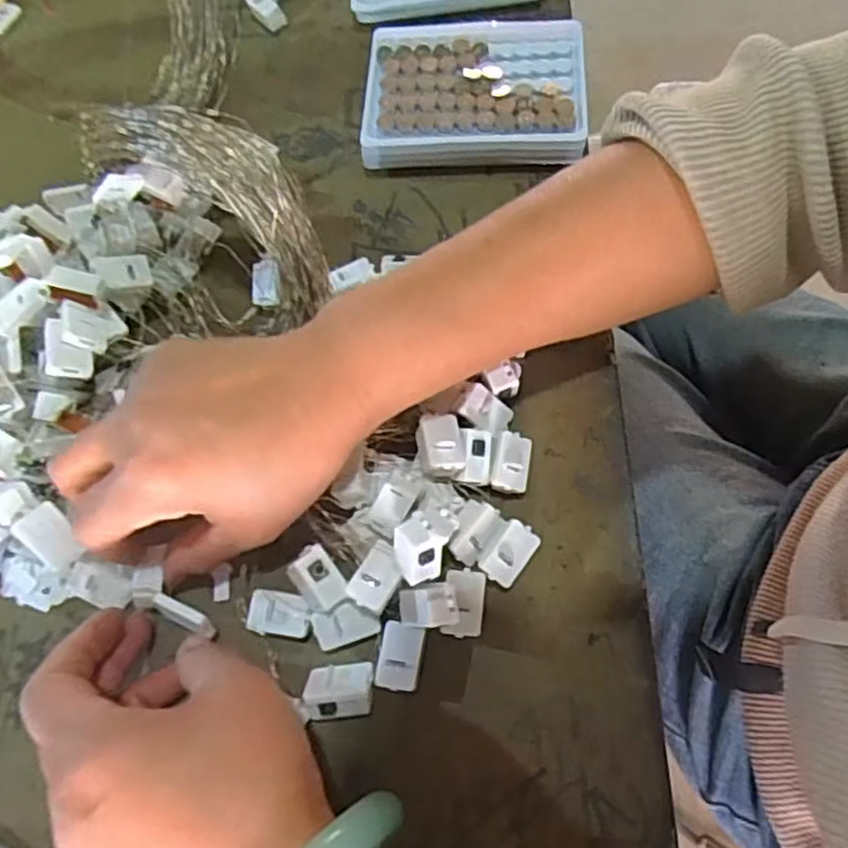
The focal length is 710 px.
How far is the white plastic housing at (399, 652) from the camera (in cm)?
30.3
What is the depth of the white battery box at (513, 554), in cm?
31.9
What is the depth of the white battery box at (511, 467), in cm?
33.7
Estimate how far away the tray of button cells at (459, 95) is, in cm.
43.5
